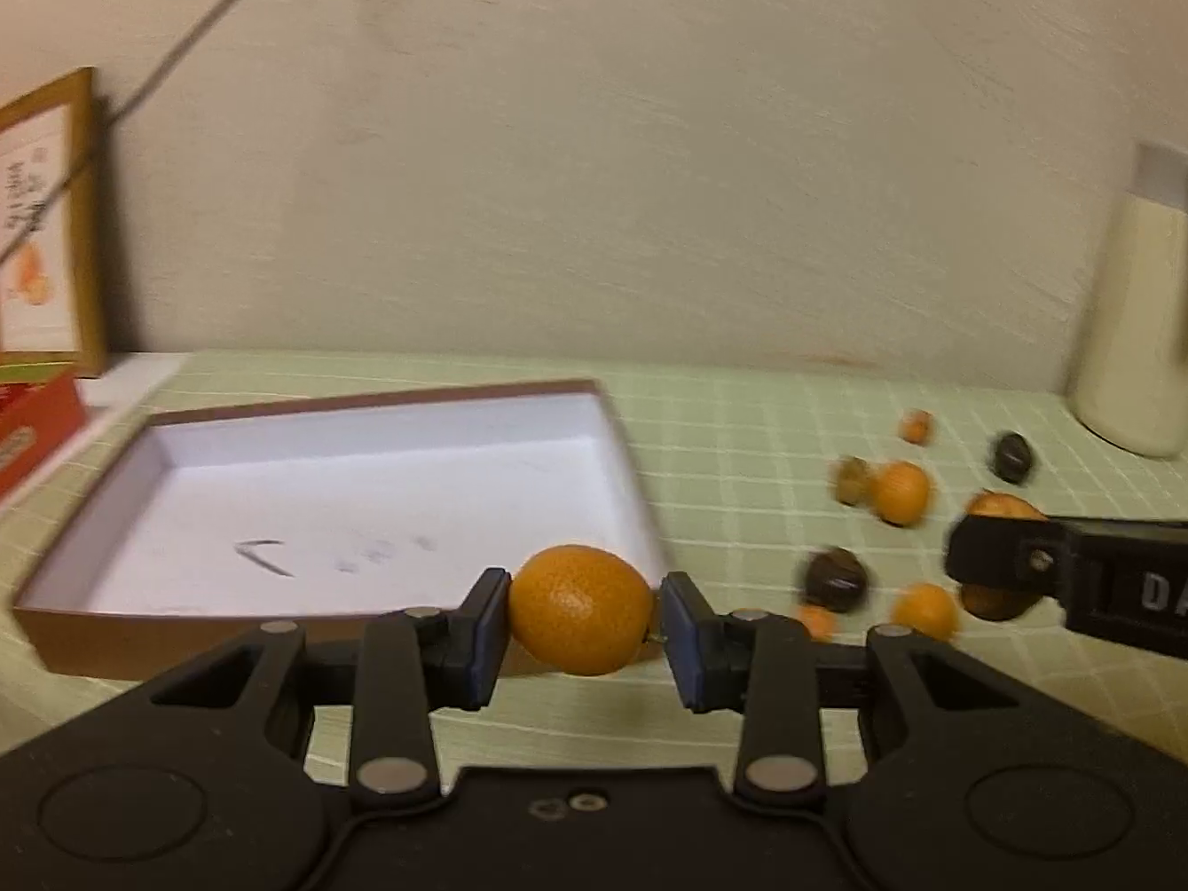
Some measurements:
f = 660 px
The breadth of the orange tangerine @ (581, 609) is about 3.3 cm.
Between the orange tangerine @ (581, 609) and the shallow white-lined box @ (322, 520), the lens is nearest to the orange tangerine.
